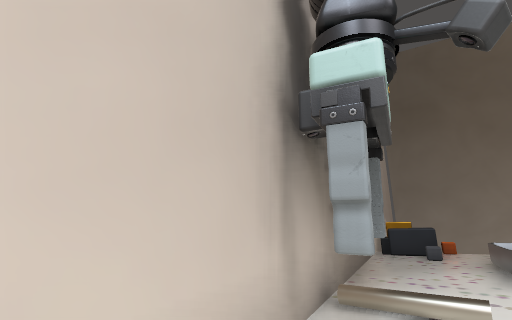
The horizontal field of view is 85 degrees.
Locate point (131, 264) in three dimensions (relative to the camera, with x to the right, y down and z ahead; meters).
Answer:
(-0.038, 0.032, 0.085)

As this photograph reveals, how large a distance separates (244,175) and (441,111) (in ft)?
9.417

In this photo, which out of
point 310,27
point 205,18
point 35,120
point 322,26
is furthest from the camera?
point 310,27

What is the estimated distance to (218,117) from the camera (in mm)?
136

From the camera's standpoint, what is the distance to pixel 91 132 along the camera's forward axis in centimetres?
7.9

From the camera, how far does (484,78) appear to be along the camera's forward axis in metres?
2.352

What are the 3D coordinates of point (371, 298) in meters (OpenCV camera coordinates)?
(0.090, 0.108, 0.217)

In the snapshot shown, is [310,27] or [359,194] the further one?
[310,27]

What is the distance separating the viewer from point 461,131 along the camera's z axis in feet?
7.758

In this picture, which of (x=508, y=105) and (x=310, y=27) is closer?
(x=310, y=27)

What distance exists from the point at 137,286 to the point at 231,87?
0.104 meters

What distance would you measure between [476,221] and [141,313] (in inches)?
110.65

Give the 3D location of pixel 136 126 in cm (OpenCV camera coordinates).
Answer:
(-4.0, -1.1, 9.3)

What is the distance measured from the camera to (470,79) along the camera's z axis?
239.9 centimetres

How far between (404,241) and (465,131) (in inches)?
94.01

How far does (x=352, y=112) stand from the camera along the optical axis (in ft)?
0.517

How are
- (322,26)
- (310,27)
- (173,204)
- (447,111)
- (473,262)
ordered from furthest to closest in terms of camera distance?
(447,111) > (473,262) > (310,27) > (322,26) > (173,204)

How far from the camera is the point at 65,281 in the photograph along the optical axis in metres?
0.068

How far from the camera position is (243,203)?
0.479ft

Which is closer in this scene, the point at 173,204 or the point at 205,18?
the point at 173,204

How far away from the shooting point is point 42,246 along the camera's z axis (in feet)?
0.214

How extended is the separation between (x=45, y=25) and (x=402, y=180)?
9.225 feet

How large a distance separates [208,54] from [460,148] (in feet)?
9.245
